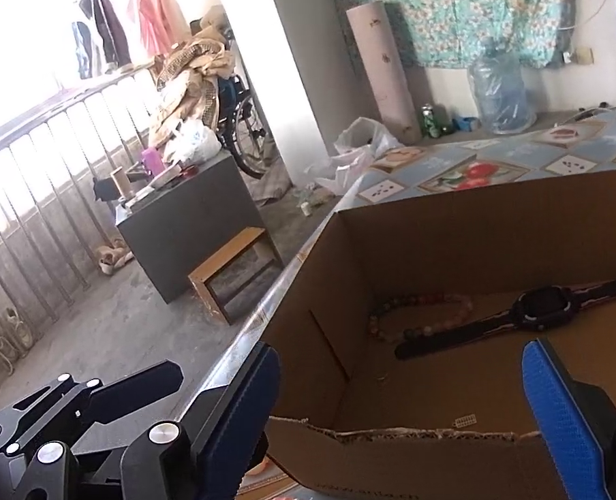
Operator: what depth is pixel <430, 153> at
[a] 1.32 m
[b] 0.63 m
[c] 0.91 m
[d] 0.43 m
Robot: [b] 0.63 m
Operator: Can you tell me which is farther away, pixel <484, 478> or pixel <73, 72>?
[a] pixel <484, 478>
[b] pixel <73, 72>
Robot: [b] pixel <73, 72>
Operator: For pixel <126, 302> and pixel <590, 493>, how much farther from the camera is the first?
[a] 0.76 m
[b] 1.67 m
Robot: [b] 1.67 m
